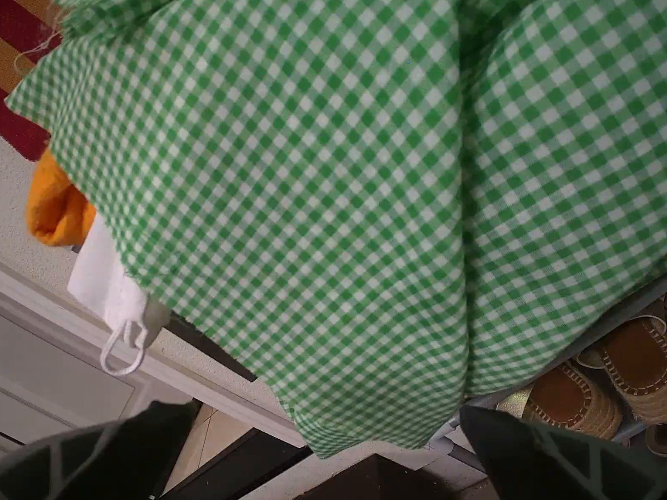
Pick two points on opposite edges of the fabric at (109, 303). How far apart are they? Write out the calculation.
Real size ≈ 5.4 cm
Endpoints: (76, 258), (144, 352)
Apparent size = sqrt((144 - 76)^2 + (352 - 258)^2) = 116 px
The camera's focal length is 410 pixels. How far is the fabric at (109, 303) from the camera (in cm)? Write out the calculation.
Depth = focal length * real size / apparent size = 410 * 5.4 / 116 = 19.1 cm
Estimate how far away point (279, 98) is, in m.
0.112
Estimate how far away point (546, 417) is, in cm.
38.2
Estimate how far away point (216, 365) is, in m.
0.748
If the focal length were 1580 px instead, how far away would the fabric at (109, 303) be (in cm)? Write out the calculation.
Depth = focal length * real size / apparent size = 1580 * 5.4 / 116 = 73.6 cm
